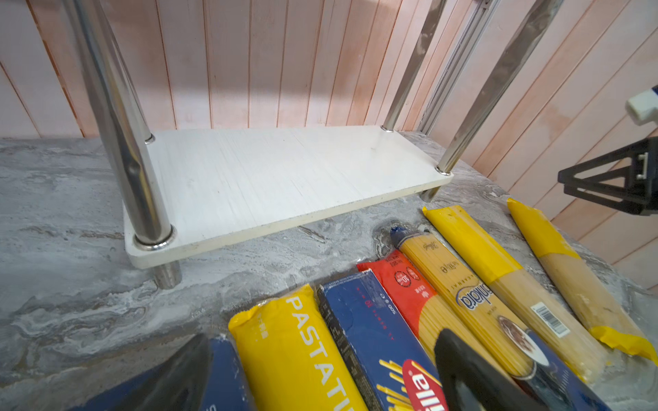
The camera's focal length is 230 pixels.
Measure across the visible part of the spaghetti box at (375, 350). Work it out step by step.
Physical span: about 6.8 cm
Endpoints: (347, 365), (412, 333)
Span in pixels = sqrt((412 - 347)^2 + (365 - 333)^2) = 72 px
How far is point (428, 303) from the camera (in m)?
0.26
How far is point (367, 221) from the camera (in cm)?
38.8
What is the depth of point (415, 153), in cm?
47.1
